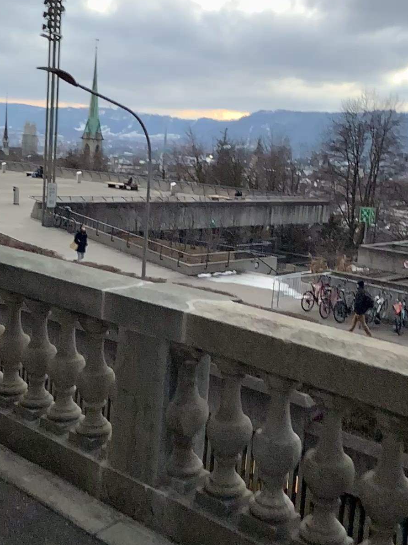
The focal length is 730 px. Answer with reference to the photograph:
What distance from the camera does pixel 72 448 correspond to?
3.84 metres

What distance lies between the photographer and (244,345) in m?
3.01

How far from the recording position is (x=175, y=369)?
11.1 feet

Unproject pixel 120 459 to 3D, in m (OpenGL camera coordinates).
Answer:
(-0.40, -0.90, -3.57)

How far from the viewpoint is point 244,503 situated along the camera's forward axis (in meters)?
3.15

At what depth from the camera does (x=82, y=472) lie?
3773 mm

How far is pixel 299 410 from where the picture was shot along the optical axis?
9.62 feet

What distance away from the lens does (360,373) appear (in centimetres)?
265

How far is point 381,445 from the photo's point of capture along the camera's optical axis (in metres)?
2.71

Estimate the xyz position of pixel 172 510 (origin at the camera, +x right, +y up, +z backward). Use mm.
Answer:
(-144, -1073, -3350)

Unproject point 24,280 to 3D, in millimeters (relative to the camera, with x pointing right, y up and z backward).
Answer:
(-1003, -45, -4103)

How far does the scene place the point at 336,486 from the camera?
2846mm
